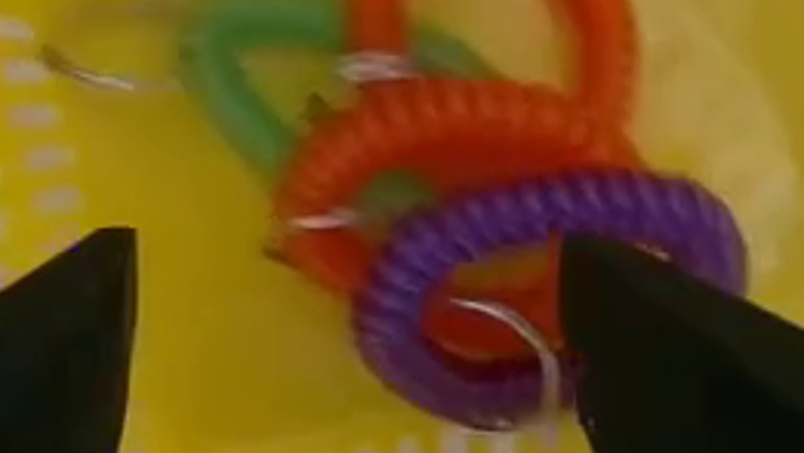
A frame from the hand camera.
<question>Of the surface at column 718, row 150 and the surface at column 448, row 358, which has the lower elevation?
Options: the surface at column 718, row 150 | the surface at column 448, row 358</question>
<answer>the surface at column 718, row 150</answer>
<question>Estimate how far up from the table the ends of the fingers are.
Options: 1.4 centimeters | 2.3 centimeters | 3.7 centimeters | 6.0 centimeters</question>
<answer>6.0 centimeters</answer>
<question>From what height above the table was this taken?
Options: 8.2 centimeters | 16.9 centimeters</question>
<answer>16.9 centimeters</answer>
